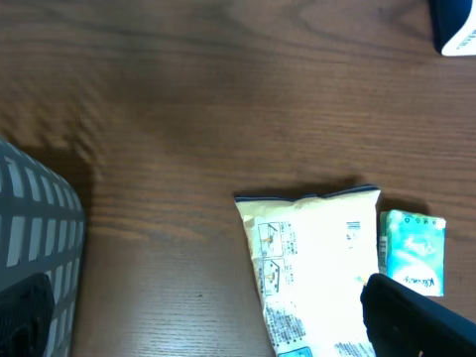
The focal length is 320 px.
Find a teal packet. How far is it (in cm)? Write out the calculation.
Location: (413, 231)
Opposite edges: (379, 252), (443, 254)
Size in pixels = √((443 - 379)² + (254 - 252)²) = 64 px
Physical size ≈ 5.6 cm
Depth = focal length · physical size / size in pixels = 320 · 5.6 / 64 = 28.0 cm
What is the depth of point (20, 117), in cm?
34.4
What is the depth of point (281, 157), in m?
0.338
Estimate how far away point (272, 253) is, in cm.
28.6
